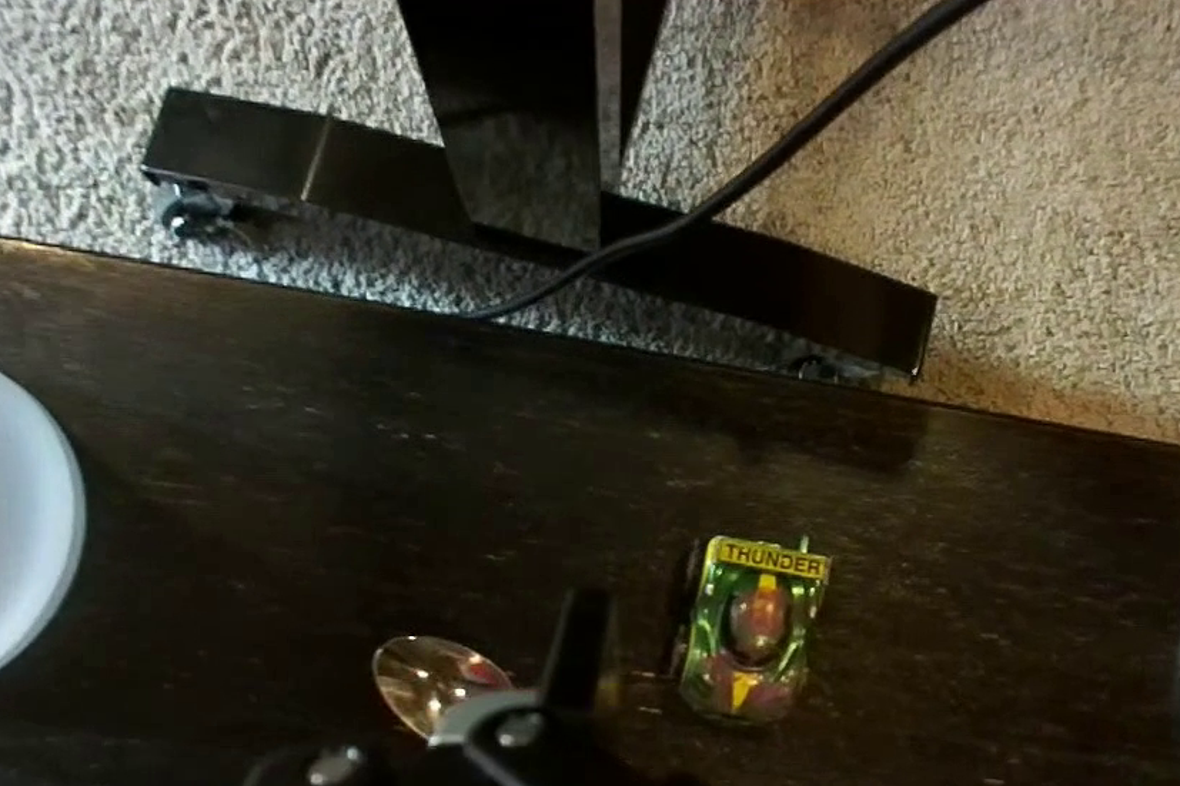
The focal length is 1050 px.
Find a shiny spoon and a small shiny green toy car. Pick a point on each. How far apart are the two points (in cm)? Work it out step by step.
Shiny spoon: at (435, 675), depth ≈ 45.0 cm
Small shiny green toy car: at (759, 582), depth ≈ 45.6 cm
Gap in the image plane ≈ 14.5 cm
Depth gap = 45.6 - 45.0 = 0.6 cm
Distance = √(gap in the image plane² + depth gap²) = √(14.5² + 0.6²) = 14.5 cm
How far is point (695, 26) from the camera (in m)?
0.96
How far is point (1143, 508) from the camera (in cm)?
50.5
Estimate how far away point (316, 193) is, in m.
0.84
